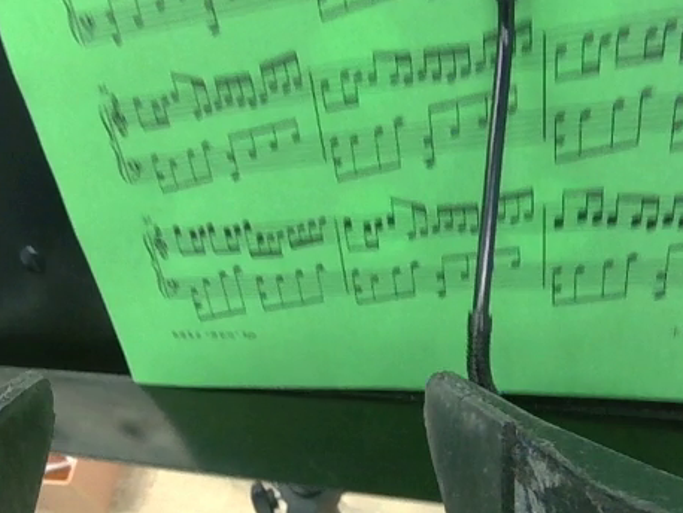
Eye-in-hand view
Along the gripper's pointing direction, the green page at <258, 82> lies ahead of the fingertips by 7cm.
